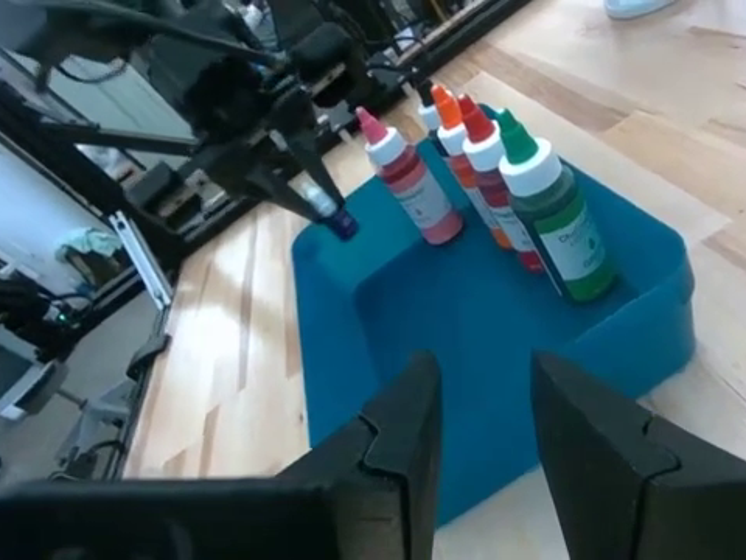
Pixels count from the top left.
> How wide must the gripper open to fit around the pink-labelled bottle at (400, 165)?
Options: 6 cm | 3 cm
3 cm
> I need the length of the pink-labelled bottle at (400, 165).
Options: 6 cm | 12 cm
12 cm
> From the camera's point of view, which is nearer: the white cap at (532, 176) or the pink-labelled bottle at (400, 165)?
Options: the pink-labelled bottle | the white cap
the white cap
